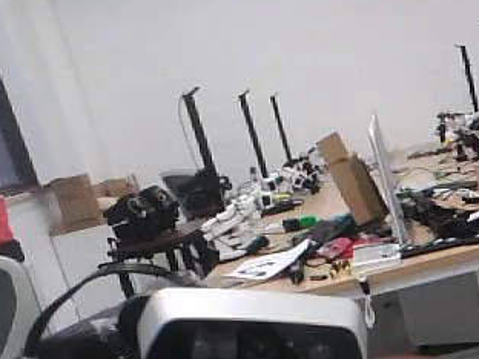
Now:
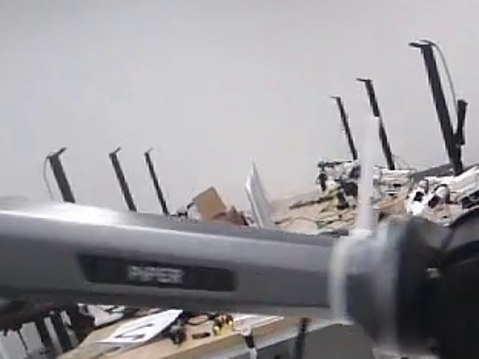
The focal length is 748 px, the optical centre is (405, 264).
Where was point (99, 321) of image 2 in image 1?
[223, 256]
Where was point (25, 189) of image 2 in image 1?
[160, 123]
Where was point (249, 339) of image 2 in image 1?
[365, 285]
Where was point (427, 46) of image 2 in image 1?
out of view
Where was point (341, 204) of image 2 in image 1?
[460, 156]
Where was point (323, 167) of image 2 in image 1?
[443, 118]
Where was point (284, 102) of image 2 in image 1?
[409, 48]
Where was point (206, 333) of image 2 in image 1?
[324, 276]
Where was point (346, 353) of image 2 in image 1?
[456, 307]
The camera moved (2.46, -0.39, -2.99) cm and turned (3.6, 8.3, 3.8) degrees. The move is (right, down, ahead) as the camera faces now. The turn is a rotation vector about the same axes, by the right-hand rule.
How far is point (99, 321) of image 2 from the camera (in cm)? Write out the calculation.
Match in image 1: (223, 256)
Lens distortion: small
With the camera's turn undone = (223, 256) rotated by (-3.6, -8.3, -3.8) degrees = (104, 320)
Parallax in x = 104 - 99 = 5 px, too small to triangulate
Depth ≈ 238.8 cm
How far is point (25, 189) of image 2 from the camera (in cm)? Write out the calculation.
Match in image 1: (160, 123)
Lens distortion: small
With the camera's turn undone = (160, 123) rotated by (-3.6, -8.3, -3.8) degrees = (28, 185)
Parallax in y = 185 - 189 = -4 px, too small to triangulate
Depth ≈ 455.9 cm
